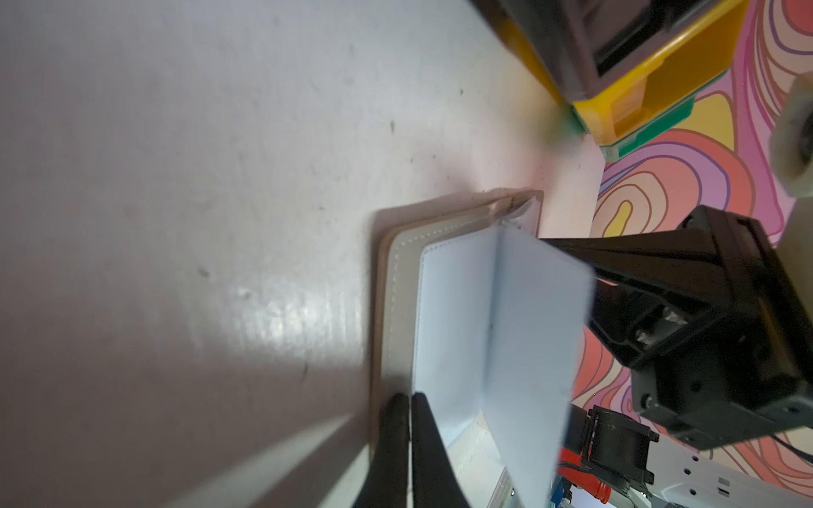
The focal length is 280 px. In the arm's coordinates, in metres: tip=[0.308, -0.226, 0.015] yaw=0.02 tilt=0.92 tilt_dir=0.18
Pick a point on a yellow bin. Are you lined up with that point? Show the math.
Yellow bin: at (698, 55)
Spot straight below the gripper: (392, 404)
Error right in the image ≈ 0.193 m
Error up in the image ≈ 0.124 m
Image right, in the arm's axes = (cos(yaw), sin(yaw)) = (cos(0.02), sin(0.02)) = (1.000, 0.020)
Image up, in the arm's axes = (-sin(yaw), cos(yaw)) = (-0.020, 1.000)
Move = error right * image right + error up * image up = 0.193 * (1.000, 0.020) + 0.124 * (-0.020, 1.000) = (0.191, 0.128) m
Target = tip + move = (0.308, -0.226) + (0.191, 0.128) = (0.499, -0.098) m
Length of the move = sqrt(0.191^2 + 0.128^2) = 0.230 m
Lined up (within 0.02 m)? 0.230 >= 0.02, so no
